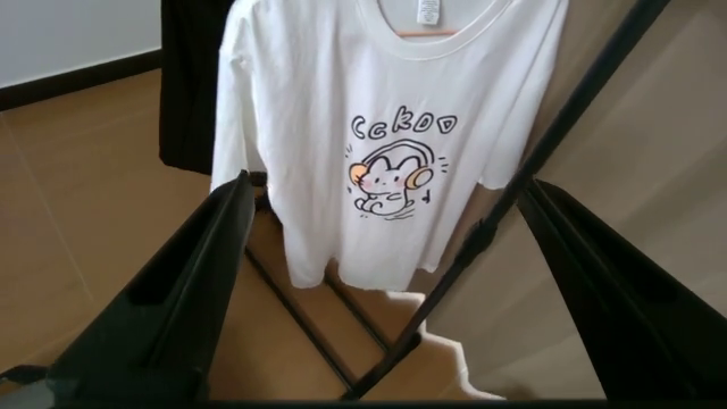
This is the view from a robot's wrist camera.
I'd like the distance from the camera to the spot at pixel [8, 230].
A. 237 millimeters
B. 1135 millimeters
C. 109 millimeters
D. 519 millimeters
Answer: B. 1135 millimeters
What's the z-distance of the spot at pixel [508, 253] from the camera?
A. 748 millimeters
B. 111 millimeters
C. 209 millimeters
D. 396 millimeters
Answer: A. 748 millimeters
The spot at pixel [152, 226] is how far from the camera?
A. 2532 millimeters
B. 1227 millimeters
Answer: B. 1227 millimeters
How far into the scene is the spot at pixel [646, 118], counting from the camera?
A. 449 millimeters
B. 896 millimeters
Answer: A. 449 millimeters
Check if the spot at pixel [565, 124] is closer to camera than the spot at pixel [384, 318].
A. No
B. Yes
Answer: B. Yes
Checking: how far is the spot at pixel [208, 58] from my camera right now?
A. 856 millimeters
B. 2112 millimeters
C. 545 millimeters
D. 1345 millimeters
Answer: C. 545 millimeters
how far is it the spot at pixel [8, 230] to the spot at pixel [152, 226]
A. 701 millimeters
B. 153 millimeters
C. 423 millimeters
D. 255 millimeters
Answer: C. 423 millimeters
